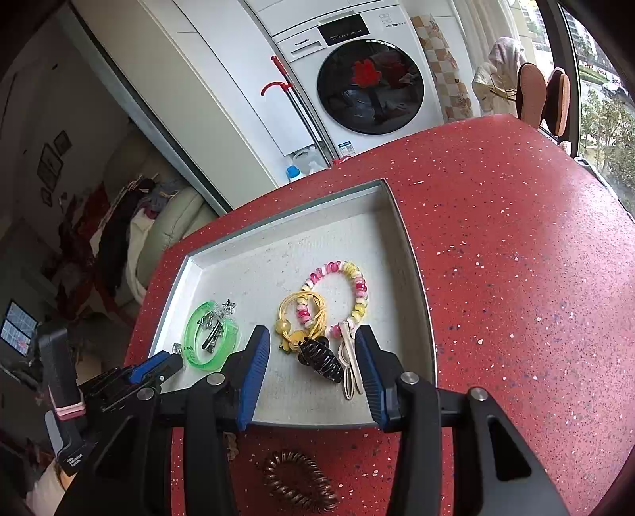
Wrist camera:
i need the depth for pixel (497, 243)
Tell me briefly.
16.3 cm, roughly.

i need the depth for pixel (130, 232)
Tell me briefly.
91.0 cm, roughly.

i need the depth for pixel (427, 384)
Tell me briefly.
7.1 cm, roughly.

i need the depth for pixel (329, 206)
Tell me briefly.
25.3 cm, roughly.

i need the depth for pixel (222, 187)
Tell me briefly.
101.6 cm, roughly.

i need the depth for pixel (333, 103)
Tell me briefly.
92.6 cm, roughly.

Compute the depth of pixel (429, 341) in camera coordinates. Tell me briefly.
12.4 cm, roughly.

